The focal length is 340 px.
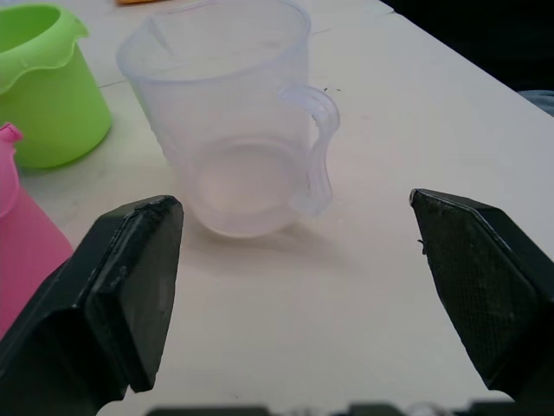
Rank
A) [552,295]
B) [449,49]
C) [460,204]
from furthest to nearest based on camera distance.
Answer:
[449,49]
[460,204]
[552,295]

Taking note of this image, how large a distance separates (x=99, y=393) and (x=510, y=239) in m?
0.082

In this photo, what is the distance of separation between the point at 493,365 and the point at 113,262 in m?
0.074

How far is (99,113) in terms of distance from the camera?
0.949 feet

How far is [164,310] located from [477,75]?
1.174ft

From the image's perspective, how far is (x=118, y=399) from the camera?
0.215 ft

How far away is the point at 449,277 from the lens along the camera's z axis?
0.079m

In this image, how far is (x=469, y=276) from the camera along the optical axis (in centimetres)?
7.1

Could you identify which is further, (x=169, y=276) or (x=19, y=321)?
(x=169, y=276)

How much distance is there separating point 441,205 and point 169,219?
0.221ft

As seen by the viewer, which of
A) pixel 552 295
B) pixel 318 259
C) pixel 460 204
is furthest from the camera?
pixel 318 259

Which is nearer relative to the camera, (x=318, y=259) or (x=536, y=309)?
(x=536, y=309)

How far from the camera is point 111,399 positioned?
6.2cm

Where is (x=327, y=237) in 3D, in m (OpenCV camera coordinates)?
(0.030, 0.019, 0.203)

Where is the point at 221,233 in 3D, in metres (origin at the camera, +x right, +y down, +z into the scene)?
(-0.035, 0.018, 0.215)

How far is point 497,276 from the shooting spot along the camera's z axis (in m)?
0.063

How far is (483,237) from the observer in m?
0.067

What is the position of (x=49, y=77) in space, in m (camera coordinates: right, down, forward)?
(-0.164, -0.092, 0.241)

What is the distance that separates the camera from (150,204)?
0.258 feet

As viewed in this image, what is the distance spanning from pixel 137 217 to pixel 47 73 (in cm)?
23.6

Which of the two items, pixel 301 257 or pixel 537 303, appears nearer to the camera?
pixel 537 303

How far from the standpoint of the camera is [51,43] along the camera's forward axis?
234 millimetres

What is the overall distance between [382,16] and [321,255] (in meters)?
0.362
